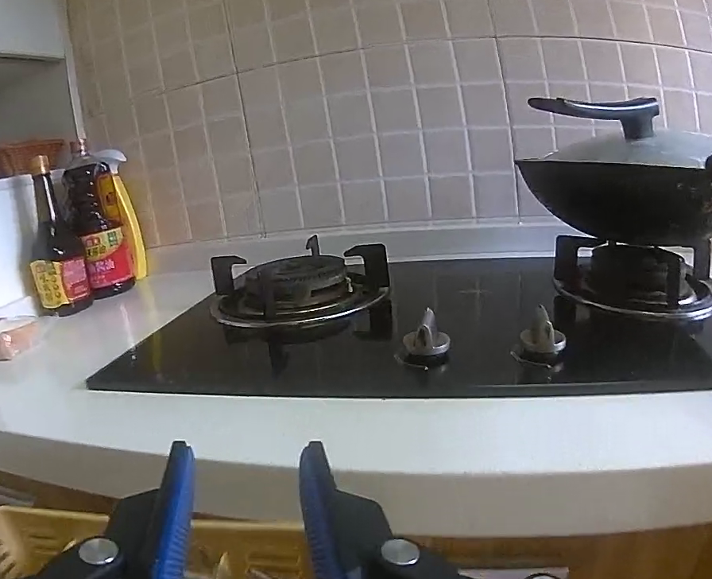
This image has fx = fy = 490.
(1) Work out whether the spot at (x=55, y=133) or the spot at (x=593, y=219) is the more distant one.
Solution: spot at (x=55, y=133)
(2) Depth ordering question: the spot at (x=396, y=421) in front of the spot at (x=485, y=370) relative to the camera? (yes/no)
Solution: yes
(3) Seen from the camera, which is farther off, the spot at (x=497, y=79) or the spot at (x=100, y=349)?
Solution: spot at (x=497, y=79)
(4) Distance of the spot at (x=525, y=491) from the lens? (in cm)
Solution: 25.7
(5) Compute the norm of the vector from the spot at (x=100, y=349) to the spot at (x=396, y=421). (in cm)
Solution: 38.1
